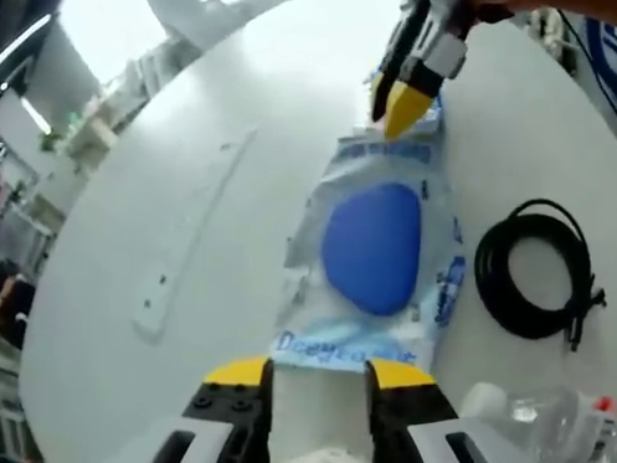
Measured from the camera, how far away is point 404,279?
170 mm

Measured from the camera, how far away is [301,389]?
0.527ft

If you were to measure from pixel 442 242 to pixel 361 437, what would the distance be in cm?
15.2

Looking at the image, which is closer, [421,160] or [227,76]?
[421,160]

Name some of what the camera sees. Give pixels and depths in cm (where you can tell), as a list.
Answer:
- long flat white power strip [190, 246]: 26.5 cm
- thin black cable [535, 268]
- clear packet [373, 256]
- clear plastic bottle [550, 420]

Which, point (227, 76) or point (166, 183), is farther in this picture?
point (227, 76)

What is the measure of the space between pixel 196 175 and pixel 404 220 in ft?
0.899

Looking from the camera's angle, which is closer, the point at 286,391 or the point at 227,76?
the point at 286,391

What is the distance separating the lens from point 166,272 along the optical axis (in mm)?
257

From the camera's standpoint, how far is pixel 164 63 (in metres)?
1.597

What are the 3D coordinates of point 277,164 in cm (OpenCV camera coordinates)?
(-3.5, -7.6, 28.9)

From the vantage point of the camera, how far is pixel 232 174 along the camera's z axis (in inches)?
12.03

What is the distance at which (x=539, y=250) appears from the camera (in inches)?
6.04

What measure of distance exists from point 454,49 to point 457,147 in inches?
5.45

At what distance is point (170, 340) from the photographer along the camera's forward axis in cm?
21.1

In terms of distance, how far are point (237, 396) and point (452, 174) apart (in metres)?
0.239

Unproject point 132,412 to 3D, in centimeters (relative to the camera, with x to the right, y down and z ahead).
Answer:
(-18.8, 18.3, 17.8)

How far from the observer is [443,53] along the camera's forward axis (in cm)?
11.6
